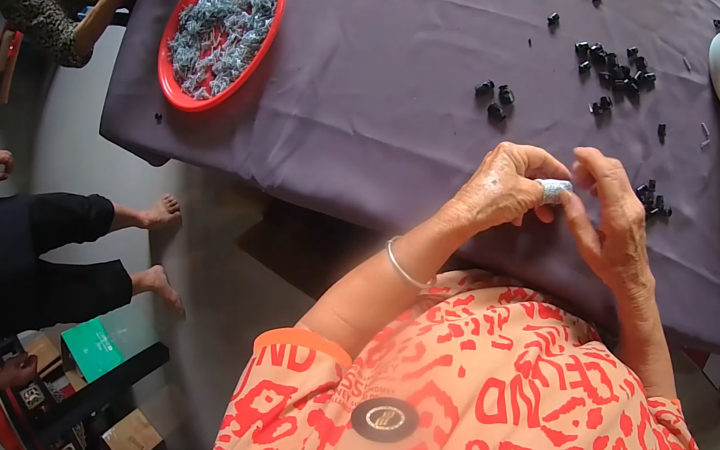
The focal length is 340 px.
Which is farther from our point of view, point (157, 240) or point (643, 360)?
point (157, 240)

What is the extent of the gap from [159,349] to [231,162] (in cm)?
132.3

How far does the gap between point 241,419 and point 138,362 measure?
169.5 cm

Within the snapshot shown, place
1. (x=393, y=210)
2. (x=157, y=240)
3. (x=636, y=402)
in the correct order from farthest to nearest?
1. (x=157, y=240)
2. (x=393, y=210)
3. (x=636, y=402)

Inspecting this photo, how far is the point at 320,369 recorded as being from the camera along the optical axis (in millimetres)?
238

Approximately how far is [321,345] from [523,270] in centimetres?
21.9

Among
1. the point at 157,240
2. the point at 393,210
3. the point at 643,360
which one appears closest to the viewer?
the point at 643,360

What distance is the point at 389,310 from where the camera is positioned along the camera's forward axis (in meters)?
0.285

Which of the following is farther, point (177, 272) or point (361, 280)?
point (177, 272)

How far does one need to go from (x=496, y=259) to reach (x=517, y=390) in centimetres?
17.2

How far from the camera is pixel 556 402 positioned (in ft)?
0.562

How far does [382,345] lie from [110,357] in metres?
1.866

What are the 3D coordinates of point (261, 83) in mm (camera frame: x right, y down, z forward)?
(-132, -185, 403)

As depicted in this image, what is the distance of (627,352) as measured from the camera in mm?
243

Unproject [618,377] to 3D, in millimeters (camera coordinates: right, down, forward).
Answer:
(188, 110, 177)

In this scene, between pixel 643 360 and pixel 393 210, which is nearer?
pixel 643 360

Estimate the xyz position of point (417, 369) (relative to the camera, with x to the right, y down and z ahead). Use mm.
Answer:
(36, 93, 202)

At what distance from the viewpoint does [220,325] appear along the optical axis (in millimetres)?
1213

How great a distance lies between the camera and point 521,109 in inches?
12.36

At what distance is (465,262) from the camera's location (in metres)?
0.348

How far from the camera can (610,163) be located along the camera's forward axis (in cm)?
22.2

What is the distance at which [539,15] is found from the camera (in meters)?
0.287

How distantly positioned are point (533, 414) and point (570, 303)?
209 mm
